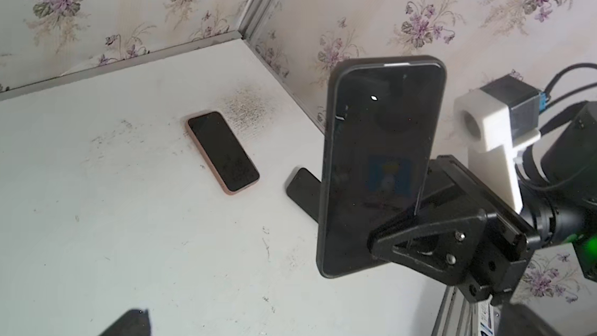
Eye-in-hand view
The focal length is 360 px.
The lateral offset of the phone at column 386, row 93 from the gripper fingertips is 0.033 m to the right.
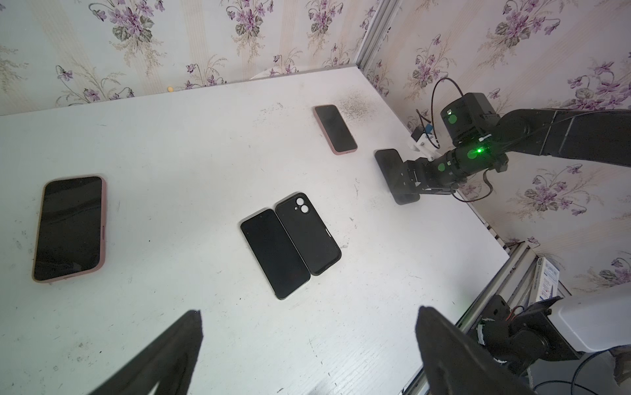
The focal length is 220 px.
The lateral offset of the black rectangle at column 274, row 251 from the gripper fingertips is 0.067 m to the left.
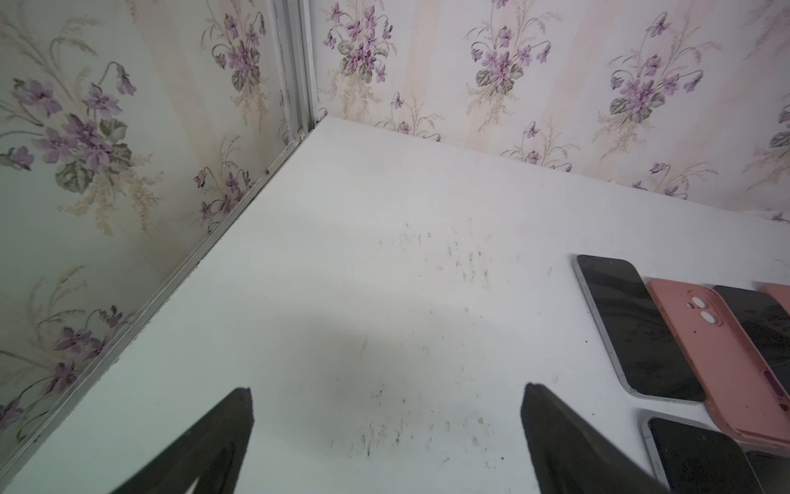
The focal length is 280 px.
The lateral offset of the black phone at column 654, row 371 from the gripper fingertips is 0.241 m to the right.
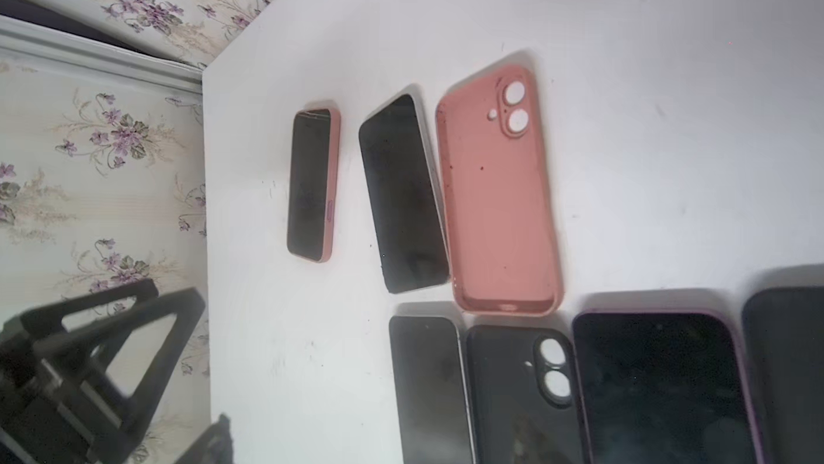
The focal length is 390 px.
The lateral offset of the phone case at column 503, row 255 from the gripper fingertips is 0.092 m to the right.
